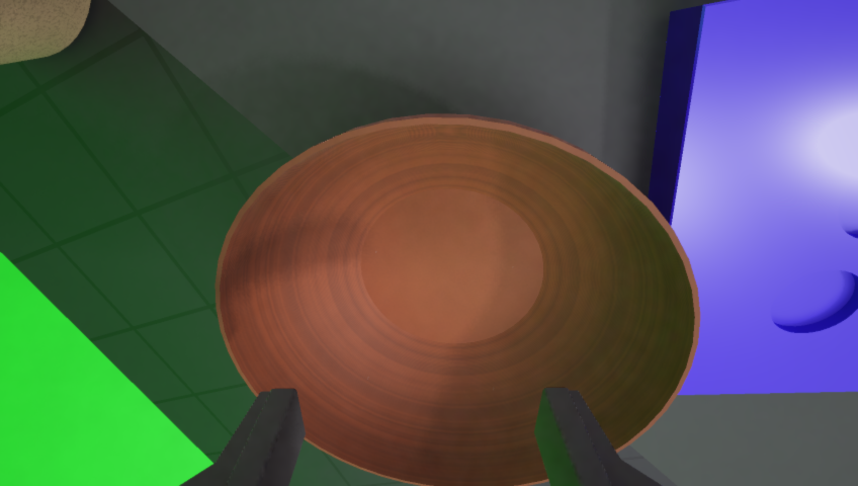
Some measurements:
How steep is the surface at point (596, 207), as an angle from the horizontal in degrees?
52

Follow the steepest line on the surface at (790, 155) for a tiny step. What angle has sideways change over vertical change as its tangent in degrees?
90

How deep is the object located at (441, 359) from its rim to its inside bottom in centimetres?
4.9

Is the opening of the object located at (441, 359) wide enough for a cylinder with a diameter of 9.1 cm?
yes

